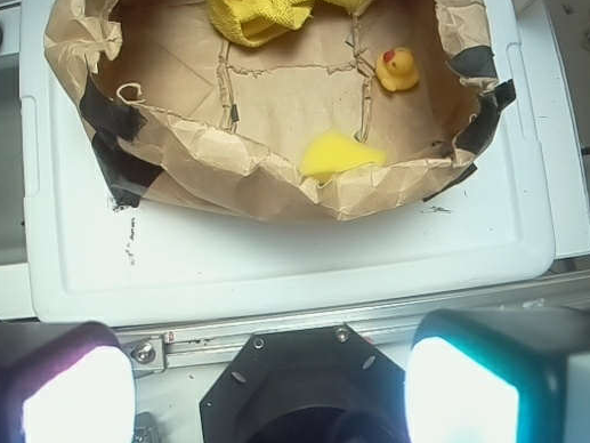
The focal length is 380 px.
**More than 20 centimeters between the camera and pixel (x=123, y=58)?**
Yes.

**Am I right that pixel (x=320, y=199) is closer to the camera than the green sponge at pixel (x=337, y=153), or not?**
Yes.

